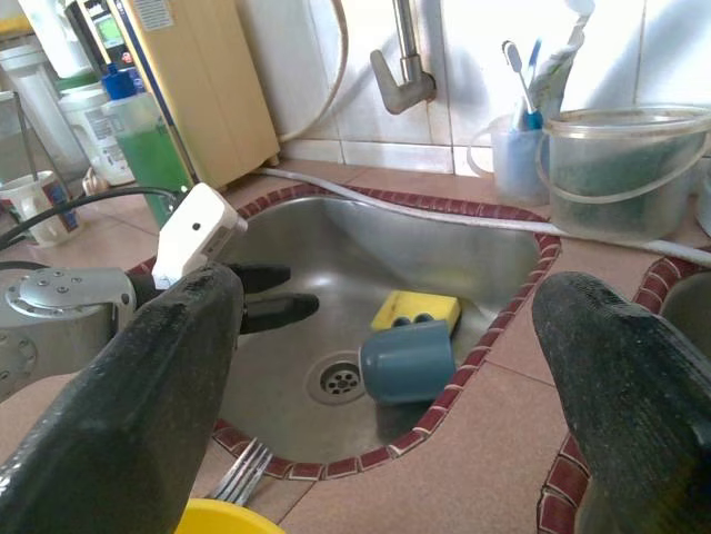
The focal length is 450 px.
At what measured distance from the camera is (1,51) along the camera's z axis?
830mm

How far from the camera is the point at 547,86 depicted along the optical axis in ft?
1.244

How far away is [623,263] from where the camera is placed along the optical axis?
1.137 feet

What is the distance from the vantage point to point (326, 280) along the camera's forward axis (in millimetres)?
673

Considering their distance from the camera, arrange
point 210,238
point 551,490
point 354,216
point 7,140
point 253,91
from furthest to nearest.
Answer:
1. point 7,140
2. point 253,91
3. point 354,216
4. point 210,238
5. point 551,490

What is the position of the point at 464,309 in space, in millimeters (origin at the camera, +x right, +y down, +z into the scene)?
(134, 63, 546)

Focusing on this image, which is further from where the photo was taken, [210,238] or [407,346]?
[407,346]

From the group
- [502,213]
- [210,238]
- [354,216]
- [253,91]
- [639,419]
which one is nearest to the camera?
[639,419]

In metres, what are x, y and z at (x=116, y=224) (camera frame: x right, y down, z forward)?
(-0.370, -0.052, 0.687)

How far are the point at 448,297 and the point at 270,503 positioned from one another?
359mm

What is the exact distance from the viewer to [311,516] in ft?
0.750

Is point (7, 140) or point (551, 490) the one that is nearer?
point (551, 490)

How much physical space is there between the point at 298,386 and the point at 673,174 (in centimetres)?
43.1

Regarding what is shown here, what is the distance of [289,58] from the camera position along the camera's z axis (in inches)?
25.64

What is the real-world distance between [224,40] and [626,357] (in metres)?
0.681

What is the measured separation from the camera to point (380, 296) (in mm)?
626

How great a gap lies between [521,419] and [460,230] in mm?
264

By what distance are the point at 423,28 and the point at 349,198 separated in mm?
218

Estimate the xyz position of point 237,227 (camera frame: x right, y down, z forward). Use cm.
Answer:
(-7.5, -1.9, 28.5)

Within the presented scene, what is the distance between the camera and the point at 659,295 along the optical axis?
31.7 cm

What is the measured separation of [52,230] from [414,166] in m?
0.525

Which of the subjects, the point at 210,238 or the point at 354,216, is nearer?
the point at 210,238

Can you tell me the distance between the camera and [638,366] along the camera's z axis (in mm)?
66
